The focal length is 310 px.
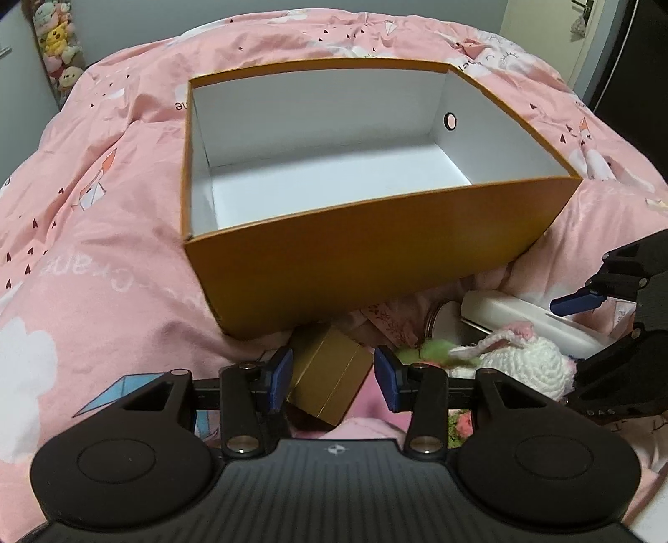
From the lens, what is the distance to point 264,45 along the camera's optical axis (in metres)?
0.508

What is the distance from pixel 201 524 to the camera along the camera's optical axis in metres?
0.036

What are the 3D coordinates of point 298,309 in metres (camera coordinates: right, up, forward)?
(-0.025, -0.022, 0.211)

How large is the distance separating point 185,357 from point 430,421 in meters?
0.150

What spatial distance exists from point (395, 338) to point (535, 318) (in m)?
0.122

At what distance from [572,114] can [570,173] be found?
18.47 inches

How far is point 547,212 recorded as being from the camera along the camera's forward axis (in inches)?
8.51

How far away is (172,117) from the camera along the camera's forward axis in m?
0.429

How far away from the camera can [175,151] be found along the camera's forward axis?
37.5 centimetres

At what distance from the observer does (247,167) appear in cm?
32.6

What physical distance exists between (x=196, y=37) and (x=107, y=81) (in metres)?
0.319

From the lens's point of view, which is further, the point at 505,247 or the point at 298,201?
the point at 298,201

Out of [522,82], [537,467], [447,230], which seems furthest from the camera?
[522,82]

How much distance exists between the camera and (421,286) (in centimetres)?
25.2

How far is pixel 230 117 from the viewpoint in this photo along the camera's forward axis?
0.916ft

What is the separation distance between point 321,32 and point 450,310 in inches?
29.93

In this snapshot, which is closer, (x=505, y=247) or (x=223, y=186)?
(x=505, y=247)

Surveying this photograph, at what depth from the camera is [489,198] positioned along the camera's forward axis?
176 millimetres

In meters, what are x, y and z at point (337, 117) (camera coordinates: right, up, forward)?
(0.002, 0.186, 0.328)

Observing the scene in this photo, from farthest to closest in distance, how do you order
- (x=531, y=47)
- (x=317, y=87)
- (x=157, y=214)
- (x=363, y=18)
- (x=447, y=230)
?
(x=531, y=47) > (x=363, y=18) > (x=317, y=87) > (x=157, y=214) > (x=447, y=230)

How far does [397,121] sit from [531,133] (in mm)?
182

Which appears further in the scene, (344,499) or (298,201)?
(298,201)

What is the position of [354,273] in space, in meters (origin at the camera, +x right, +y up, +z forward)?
(0.012, 0.003, 0.199)
